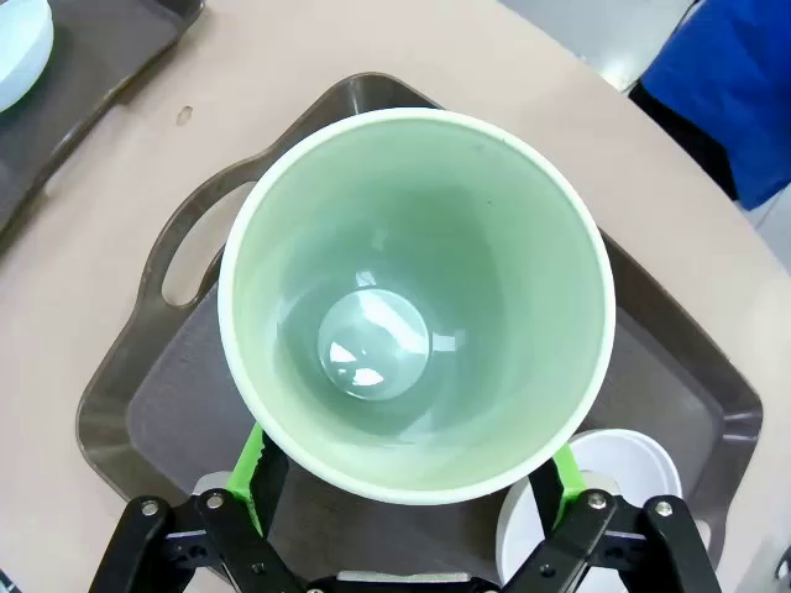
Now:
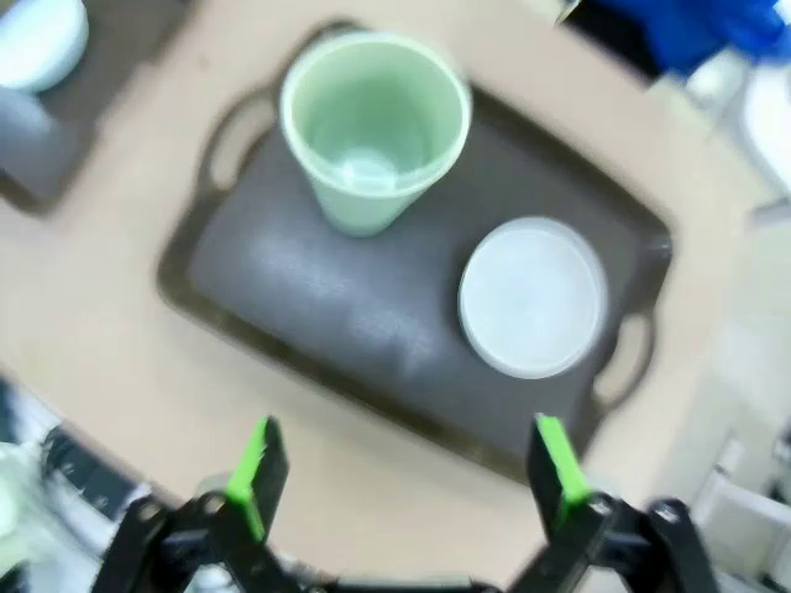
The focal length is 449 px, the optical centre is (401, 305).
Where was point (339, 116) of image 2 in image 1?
[349, 256]
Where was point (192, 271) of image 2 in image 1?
[128, 418]
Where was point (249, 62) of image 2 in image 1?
[241, 126]
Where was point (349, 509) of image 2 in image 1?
out of view
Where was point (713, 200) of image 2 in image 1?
out of view
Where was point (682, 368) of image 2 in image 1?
[735, 564]
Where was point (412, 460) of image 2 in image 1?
out of view
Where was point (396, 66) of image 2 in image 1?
[472, 194]
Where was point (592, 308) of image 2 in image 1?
hidden
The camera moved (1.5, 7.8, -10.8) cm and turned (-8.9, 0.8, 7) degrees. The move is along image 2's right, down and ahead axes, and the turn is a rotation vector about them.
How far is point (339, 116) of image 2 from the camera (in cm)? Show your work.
Match in image 1: (349, 256)
Lens distortion: too large to triangulate
Depth ≈ 26.0 cm
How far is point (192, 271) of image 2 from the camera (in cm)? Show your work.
Match in image 1: (128, 418)
Lens distortion: too large to triangulate
Depth ≈ 33.8 cm
